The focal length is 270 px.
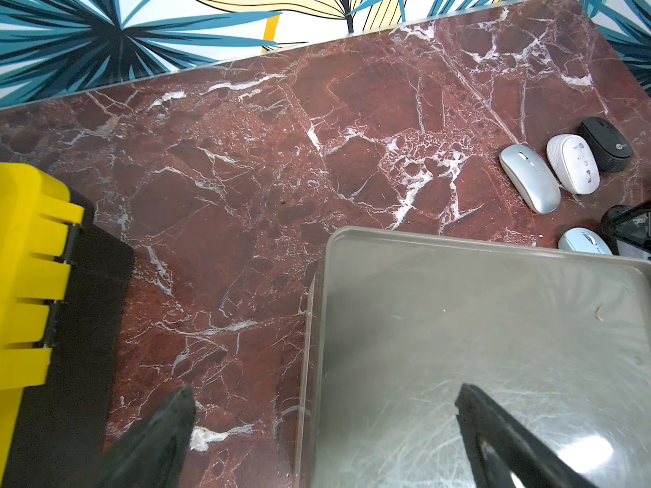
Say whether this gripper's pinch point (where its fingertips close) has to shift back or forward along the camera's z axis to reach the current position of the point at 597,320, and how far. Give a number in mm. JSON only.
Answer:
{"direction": "forward", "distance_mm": 79}

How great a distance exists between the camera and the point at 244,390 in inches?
12.27

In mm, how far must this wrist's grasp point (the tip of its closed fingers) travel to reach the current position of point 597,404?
177

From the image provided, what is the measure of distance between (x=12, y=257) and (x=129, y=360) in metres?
0.172

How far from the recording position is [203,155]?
1.256 feet

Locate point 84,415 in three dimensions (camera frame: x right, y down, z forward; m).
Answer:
(-0.221, 0.147, 0.250)

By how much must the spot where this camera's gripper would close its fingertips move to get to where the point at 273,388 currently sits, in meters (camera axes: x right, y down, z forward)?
(-0.060, 0.106, 0.220)

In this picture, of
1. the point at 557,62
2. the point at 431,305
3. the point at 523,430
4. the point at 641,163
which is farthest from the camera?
the point at 557,62

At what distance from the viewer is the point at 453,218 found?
0.402 meters

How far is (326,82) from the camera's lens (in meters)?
0.440

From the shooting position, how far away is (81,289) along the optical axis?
245mm

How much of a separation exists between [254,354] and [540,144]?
1.770ft

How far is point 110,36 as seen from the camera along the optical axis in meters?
0.362

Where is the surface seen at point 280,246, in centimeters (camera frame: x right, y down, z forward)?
(-5.9, 0.3, 36.1)

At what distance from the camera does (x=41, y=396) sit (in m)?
0.198

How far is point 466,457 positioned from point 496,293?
3.43 inches

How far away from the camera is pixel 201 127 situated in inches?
15.49

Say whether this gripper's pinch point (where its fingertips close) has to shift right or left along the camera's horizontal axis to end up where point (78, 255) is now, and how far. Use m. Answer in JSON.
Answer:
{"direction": "left", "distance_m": 0.196}

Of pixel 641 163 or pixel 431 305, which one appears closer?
pixel 431 305

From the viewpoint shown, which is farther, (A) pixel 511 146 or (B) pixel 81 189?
(A) pixel 511 146

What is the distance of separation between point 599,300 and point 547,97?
18.65 inches

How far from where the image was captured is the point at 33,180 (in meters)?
0.192

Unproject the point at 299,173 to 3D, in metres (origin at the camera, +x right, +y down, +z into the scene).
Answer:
(-0.038, -0.094, 0.391)

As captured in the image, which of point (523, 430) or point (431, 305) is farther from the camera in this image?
point (431, 305)

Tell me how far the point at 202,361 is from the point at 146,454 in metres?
0.272

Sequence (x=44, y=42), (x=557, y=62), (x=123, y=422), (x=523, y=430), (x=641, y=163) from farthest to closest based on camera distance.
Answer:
(x=557, y=62), (x=641, y=163), (x=44, y=42), (x=123, y=422), (x=523, y=430)

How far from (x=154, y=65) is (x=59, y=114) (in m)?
0.143
